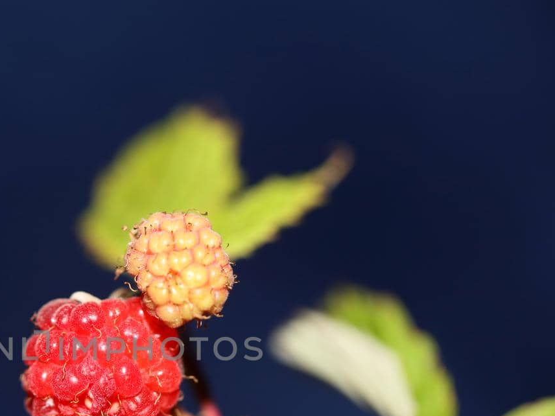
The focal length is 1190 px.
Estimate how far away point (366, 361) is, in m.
0.153
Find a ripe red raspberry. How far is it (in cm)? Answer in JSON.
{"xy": [100, 376], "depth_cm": 11.9}
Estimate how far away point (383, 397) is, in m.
0.155
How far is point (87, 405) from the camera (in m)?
0.118
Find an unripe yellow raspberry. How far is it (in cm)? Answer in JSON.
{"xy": [179, 266], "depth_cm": 11.5}
